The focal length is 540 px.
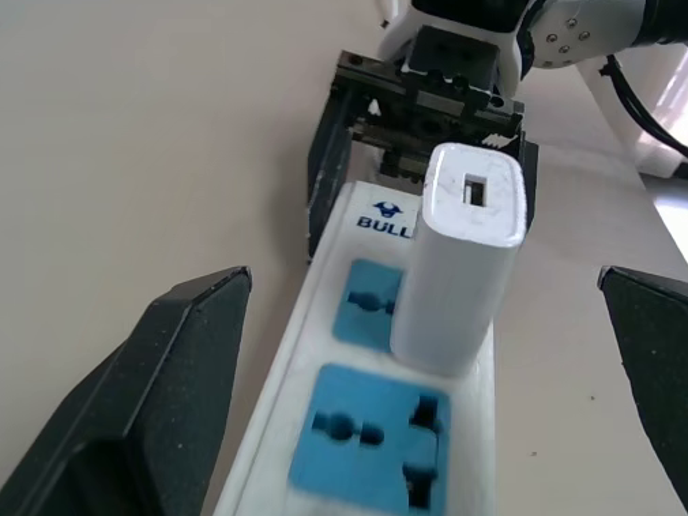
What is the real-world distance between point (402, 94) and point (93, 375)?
6.51 inches

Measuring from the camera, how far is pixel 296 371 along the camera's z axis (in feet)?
0.439

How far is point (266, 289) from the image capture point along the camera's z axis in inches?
8.08

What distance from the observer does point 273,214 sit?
9.31 inches

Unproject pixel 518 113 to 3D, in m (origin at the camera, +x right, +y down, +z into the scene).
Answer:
(0.067, -0.056, 0.203)

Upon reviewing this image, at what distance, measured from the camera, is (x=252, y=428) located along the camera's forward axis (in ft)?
0.403

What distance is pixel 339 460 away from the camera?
4.65 inches

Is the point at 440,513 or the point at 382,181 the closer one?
the point at 440,513

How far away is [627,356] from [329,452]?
2.55 inches

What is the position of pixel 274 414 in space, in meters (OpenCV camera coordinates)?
(-0.016, 0.036, 0.125)

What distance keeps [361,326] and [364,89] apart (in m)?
0.106

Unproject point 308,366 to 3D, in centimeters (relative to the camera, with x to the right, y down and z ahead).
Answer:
(-0.9, 2.7, 13.5)

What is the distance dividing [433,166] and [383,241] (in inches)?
1.83

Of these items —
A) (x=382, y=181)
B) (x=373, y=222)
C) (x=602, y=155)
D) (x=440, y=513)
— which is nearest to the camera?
(x=440, y=513)

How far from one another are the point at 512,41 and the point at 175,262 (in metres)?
0.157

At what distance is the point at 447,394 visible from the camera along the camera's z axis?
0.133m

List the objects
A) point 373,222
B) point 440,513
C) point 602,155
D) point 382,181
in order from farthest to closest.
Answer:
point 602,155 → point 382,181 → point 373,222 → point 440,513

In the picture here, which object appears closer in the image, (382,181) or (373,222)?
(373,222)

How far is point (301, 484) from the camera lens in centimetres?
11.4

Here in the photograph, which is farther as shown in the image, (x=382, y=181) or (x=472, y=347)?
(x=382, y=181)

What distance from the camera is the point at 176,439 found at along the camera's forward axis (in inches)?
2.74

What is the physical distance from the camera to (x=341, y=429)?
12.8 centimetres

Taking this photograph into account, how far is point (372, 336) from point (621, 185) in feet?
0.776
